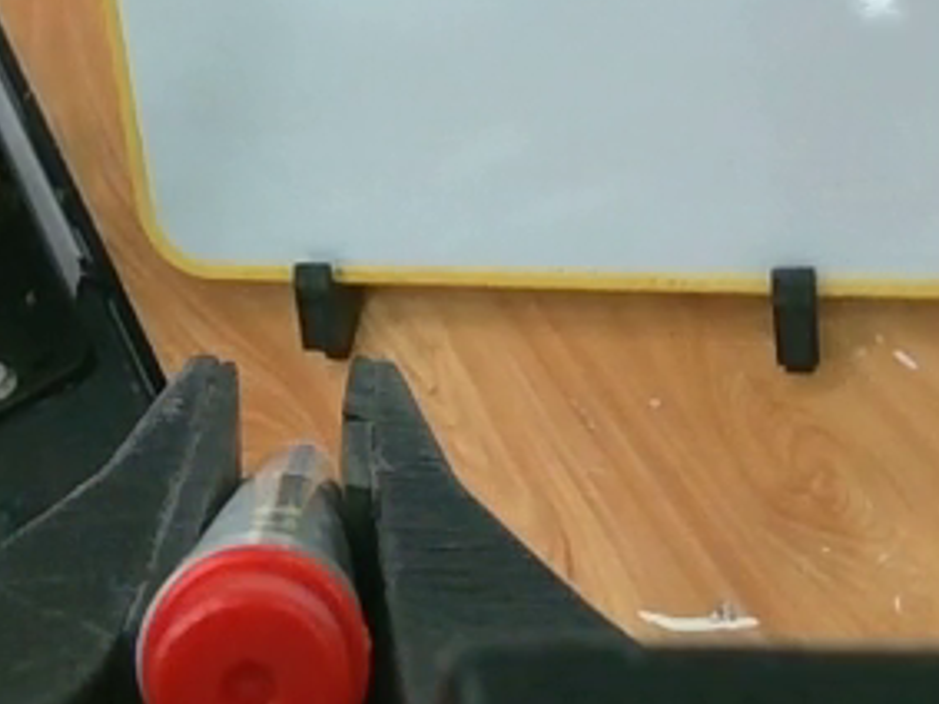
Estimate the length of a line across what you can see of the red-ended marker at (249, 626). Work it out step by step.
Real size ≈ 1.1 cm
Edges: (139, 651), (356, 602)
Apparent size = sqrt((356 - 139)^2 + (651 - 602)^2) = 222 px
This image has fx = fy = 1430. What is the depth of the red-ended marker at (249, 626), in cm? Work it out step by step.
Depth = focal length * real size / apparent size = 1430 * 1.1 / 222 = 7.1 cm
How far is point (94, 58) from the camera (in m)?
0.637
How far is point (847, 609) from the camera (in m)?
0.407
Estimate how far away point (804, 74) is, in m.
0.422
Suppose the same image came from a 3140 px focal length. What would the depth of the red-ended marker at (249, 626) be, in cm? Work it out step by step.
Depth = focal length * real size / apparent size = 3140 * 1.1 / 222 = 15.6 cm
